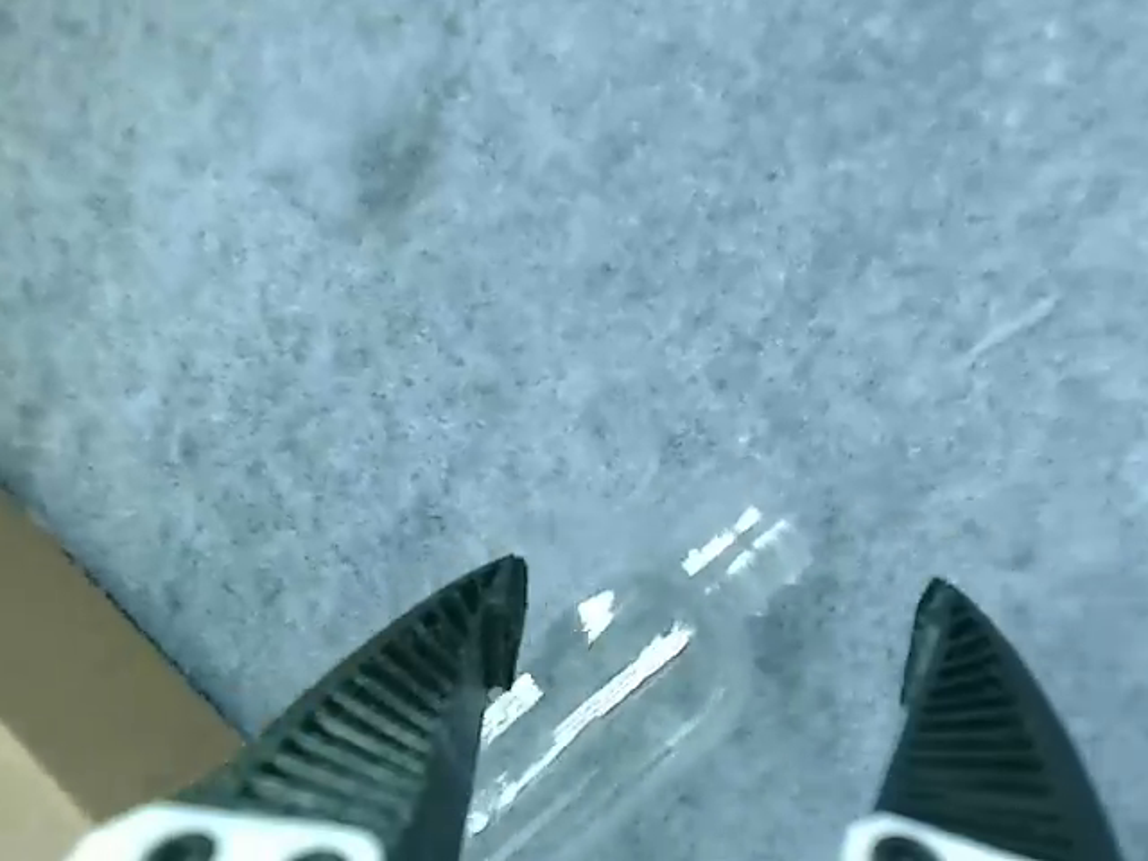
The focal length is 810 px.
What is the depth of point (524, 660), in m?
0.159
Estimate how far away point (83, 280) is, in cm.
17.6
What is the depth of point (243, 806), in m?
0.077
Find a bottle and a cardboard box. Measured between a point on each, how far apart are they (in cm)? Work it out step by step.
Bottle: pixel (632, 686), depth ≈ 15.4 cm
Cardboard box: pixel (104, 730), depth ≈ 15.4 cm
Offset in the image plane ≈ 10.1 cm
Depth offset = 15.4 - 15.4 = 0.0 cm
Total distance = sqrt(offset in the image plane^2 + depth offset^2) = sqrt(10.1^2 + 0.0^2) = 10.1 cm
